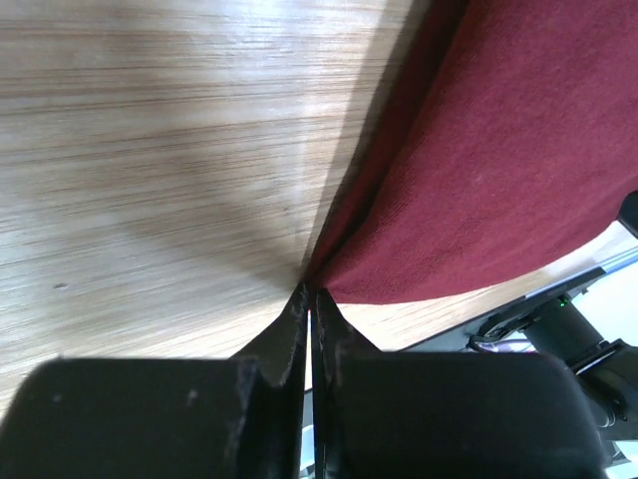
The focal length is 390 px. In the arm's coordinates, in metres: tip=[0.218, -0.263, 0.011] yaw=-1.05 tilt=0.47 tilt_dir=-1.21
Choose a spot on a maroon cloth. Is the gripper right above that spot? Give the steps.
Maroon cloth: at (488, 169)
Going straight down, the gripper lands at: (308, 285)
Gap right in the picture ≈ 0.063 m
Gap up in the picture ≈ 0.041 m
Picture right, in the arm's axes = (cos(yaw), sin(yaw)) = (cos(-1.05), sin(-1.05)) = (0.498, -0.867)
Picture up, in the arm's axes = (-sin(yaw), cos(yaw)) = (0.867, 0.498)
Move = gap right × picture right + gap up × picture up = 0.063 × (0.498, -0.867) + 0.041 × (0.867, 0.498) = (0.067, -0.034) m
New position = tip + move = (0.218, -0.263) + (0.067, -0.034) = (0.285, -0.297) m
Distance to move = √(0.067² + (-0.034)²) = 0.075 m
Lined up (within 0.02 m)? 0.075 ≥ 0.02, so no
